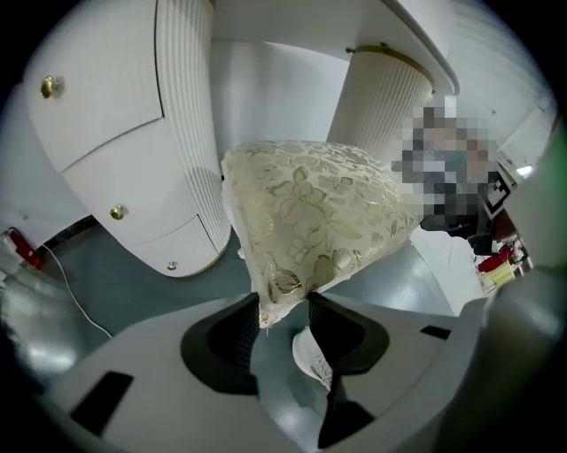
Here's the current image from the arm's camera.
Question: I want to know how far the surface at column 321, row 305 is from the camera. Answer in inches.
Answer: 3 inches

Question: I want to know how far the surface at column 198, row 329 is from the camera.
Options: 1 inch | 5 inches | 2 inches | 10 inches
Answer: 2 inches

Question: distance from the surface at column 321, row 305 to the surface at column 198, row 329? Answer in inches.
Answer: 3 inches

